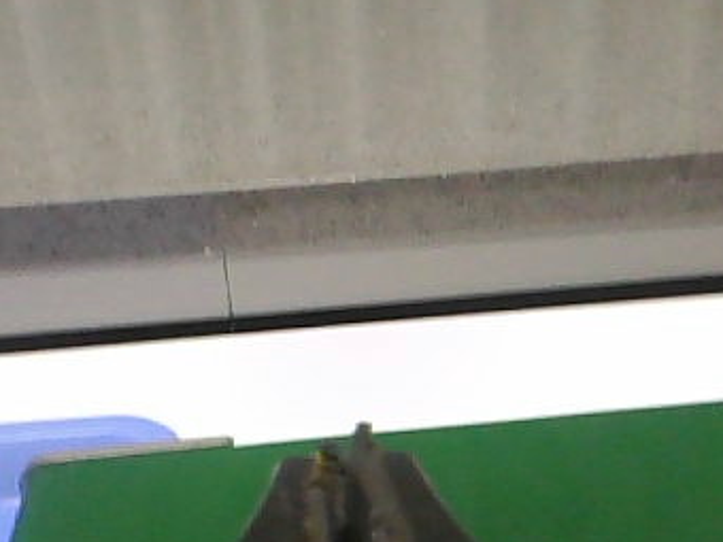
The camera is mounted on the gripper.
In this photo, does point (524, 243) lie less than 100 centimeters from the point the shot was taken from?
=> Yes
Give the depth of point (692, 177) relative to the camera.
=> Point (692, 177) has a depth from the camera of 55.6 centimeters.
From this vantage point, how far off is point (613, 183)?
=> The camera sees point (613, 183) at a depth of 55.5 centimeters.
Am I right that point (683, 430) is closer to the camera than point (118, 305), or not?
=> Yes
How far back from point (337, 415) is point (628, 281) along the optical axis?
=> Relative to point (337, 415), point (628, 281) is further back by 8.9 centimeters.
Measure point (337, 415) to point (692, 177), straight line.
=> Taking depth into account, point (337, 415) and point (692, 177) are 22.6 centimeters apart.
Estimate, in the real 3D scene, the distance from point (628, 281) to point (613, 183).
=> The segment joining point (628, 281) and point (613, 183) has a length of 7.3 centimeters.
